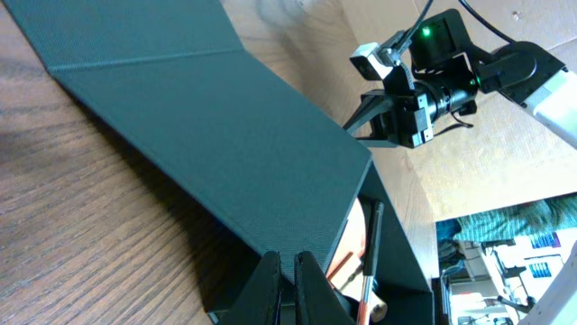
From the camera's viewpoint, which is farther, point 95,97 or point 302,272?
point 95,97

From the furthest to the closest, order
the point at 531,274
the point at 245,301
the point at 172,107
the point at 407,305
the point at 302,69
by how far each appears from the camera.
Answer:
the point at 531,274 > the point at 302,69 > the point at 407,305 > the point at 172,107 > the point at 245,301

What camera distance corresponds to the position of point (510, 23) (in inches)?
28.62

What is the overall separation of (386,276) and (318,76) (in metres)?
0.323

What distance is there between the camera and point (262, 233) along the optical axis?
5.99 inches

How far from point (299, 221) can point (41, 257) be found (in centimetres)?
12.5

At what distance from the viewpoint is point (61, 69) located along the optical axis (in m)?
0.158

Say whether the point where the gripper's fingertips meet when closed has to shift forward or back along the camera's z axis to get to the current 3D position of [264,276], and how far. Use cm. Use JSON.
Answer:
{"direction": "back", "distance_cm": 2.2}

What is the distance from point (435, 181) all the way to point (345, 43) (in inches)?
21.03

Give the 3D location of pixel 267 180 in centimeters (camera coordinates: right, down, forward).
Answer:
(-1.5, 1.1, 18.4)

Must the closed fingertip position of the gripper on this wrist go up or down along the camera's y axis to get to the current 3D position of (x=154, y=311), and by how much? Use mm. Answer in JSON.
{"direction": "down", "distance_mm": 48}

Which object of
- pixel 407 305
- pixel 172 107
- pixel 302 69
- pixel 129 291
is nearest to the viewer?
pixel 129 291

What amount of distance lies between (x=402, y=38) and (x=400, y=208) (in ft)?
1.325

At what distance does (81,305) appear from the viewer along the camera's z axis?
0.442ft

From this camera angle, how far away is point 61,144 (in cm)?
14.9

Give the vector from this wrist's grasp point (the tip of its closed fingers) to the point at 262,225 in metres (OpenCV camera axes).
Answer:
(-0.014, -0.001, 0.061)

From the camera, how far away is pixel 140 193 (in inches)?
6.90

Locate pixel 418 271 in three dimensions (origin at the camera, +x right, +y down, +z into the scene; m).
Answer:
(0.147, 0.124, 0.333)

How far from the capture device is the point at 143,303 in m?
0.157

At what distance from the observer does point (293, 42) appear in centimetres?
45.0

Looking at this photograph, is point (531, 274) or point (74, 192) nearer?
point (74, 192)

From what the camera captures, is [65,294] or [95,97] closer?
[65,294]

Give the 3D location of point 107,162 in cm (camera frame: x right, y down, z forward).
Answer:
(-10.4, 0.0, 16.5)

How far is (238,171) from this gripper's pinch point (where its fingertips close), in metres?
0.090

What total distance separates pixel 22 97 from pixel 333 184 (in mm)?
188

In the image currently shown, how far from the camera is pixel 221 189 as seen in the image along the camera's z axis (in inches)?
6.24

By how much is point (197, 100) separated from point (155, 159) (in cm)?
6.9
